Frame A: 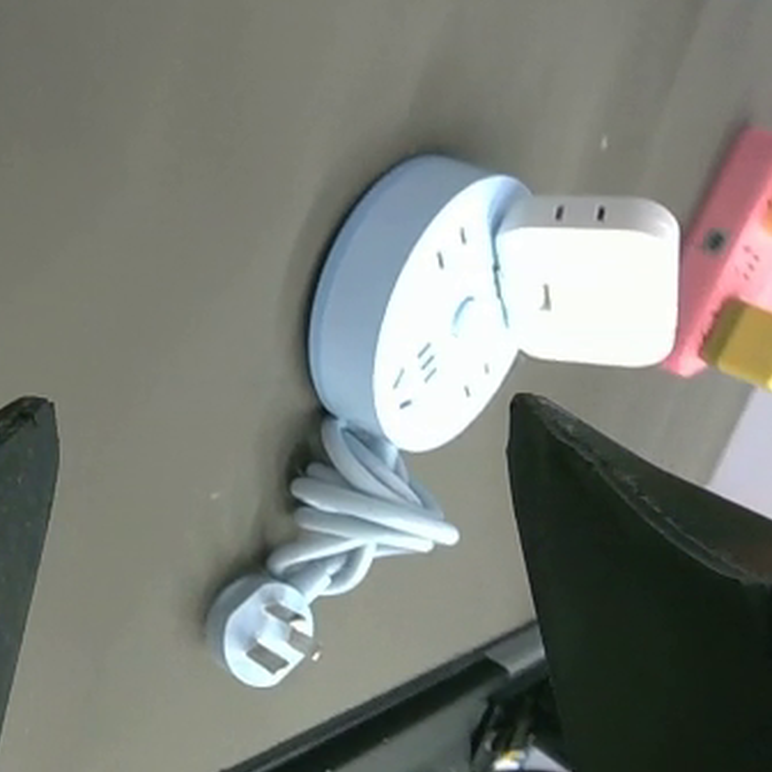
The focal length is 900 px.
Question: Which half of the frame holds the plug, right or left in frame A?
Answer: Left

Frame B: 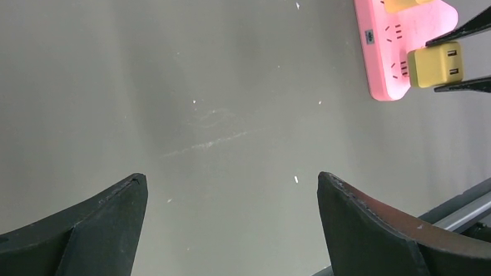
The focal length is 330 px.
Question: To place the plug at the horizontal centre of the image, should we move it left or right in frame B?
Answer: Left

